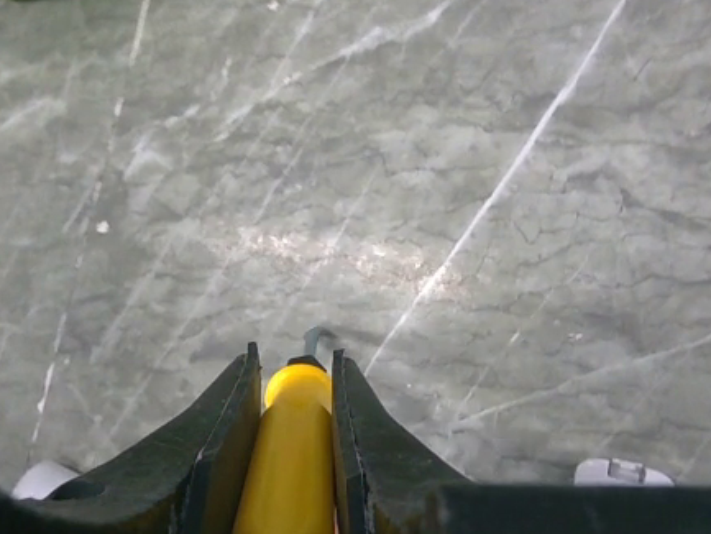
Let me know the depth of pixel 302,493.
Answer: about 103 mm
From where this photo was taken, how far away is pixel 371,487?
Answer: about 76 mm
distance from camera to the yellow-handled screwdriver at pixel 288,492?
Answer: about 103 mm
